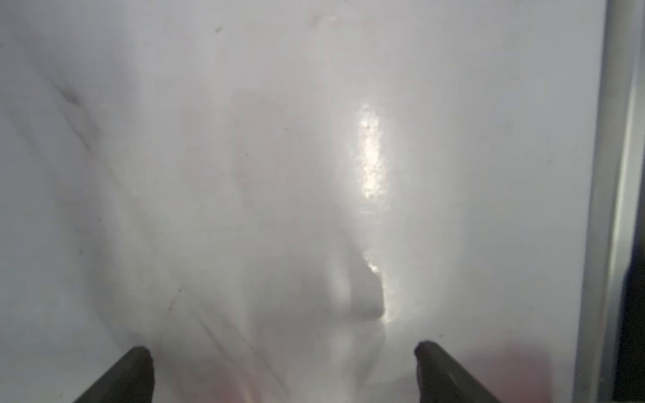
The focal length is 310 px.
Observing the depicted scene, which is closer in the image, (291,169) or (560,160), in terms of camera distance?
(291,169)

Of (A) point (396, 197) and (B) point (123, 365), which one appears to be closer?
(B) point (123, 365)

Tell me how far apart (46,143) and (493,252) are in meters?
0.152

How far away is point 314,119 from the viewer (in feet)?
0.315

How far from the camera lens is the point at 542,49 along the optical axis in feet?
0.366

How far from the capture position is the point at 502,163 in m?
0.117

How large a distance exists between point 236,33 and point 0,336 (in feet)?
0.373

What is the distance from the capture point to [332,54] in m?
0.093

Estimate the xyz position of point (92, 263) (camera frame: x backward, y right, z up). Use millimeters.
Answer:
(-87, -71, -18)

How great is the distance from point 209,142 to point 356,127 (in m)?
0.047

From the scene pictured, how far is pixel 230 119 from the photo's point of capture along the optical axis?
0.293ft

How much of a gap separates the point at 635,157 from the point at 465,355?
0.096m

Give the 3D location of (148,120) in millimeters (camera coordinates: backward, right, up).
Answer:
(-83, -52, 22)

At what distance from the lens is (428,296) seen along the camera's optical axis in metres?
0.120

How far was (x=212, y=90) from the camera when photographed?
8.6 centimetres

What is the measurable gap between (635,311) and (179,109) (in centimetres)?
18.9

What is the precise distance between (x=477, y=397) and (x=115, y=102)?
4.55 inches

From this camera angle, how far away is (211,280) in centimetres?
9.8

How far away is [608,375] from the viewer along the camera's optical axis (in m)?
0.152

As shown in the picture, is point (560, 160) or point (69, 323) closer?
point (69, 323)

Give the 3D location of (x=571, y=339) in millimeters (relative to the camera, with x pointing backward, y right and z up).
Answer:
(-143, 99, -52)
